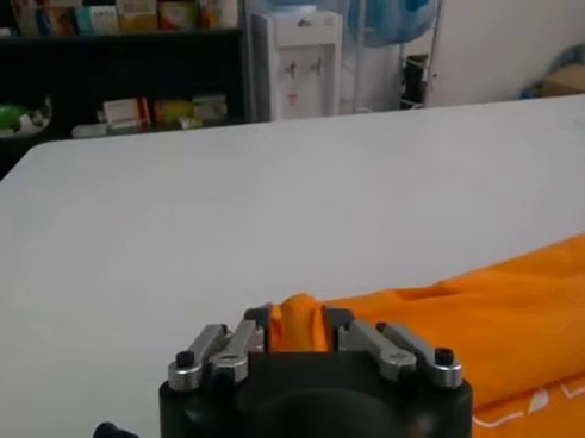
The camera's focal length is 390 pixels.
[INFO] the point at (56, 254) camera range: 0.35 metres
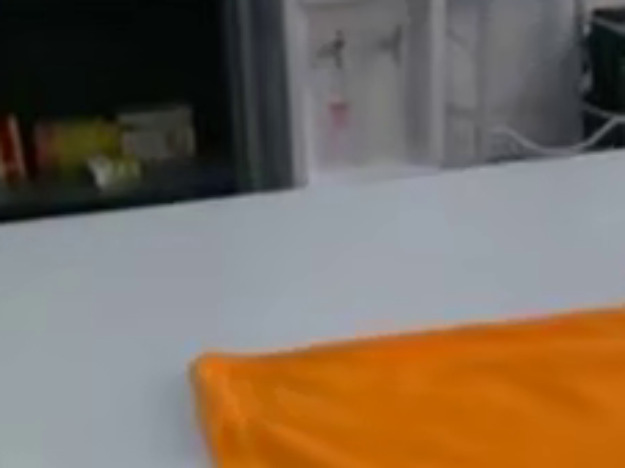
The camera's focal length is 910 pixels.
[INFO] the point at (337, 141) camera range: 1.70 metres
